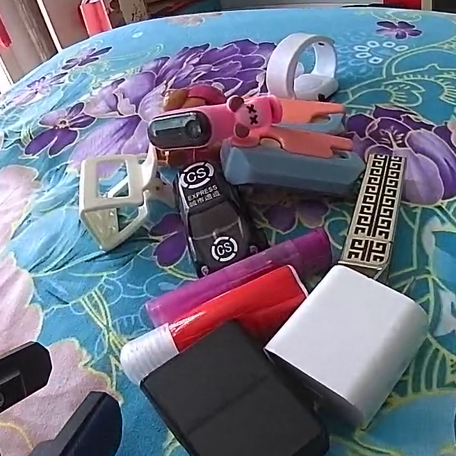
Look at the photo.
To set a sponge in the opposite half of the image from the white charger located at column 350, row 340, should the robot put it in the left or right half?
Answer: left
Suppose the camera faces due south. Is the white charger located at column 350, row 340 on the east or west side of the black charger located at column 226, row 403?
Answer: west
